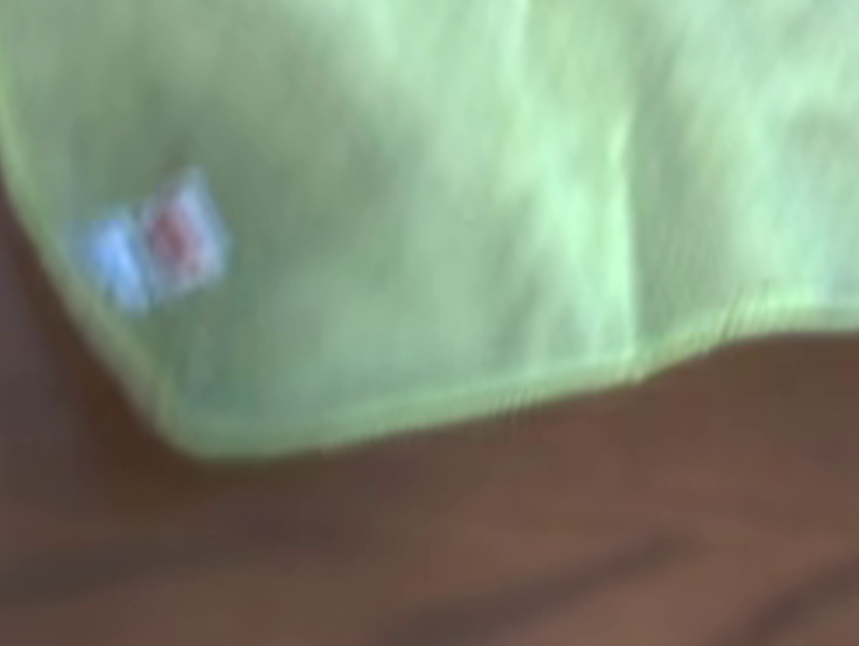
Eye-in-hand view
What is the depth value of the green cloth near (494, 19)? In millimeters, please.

298 millimeters.

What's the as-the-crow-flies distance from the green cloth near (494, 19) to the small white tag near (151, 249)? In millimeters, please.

115 millimeters.

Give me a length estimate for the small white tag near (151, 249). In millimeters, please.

33 millimeters.

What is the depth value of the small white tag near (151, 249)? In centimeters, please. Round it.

26 centimeters.

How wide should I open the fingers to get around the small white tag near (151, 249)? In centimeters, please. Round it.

2 centimeters.

